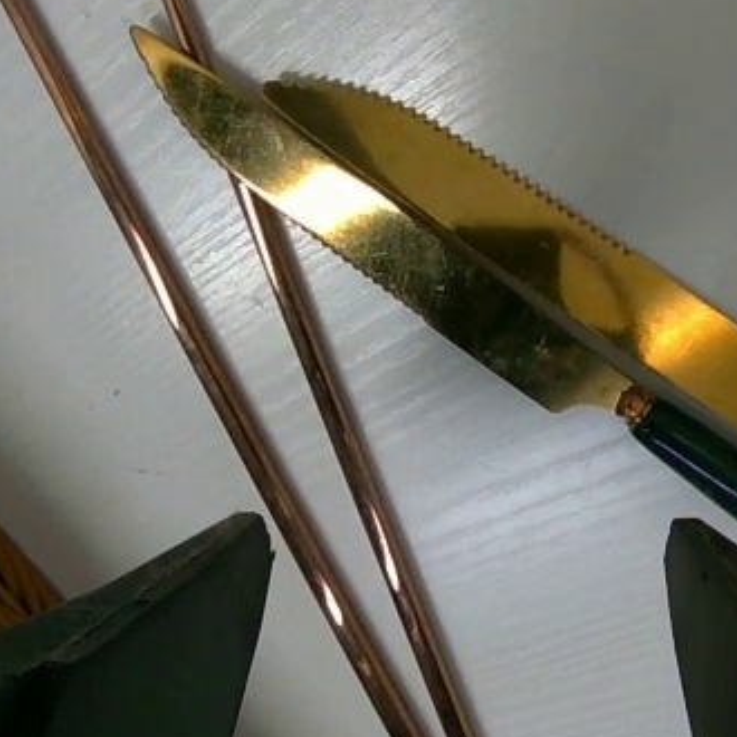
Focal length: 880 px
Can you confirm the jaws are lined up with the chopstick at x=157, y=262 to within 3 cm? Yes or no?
no
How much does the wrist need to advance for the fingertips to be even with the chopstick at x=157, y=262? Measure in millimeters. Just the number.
58
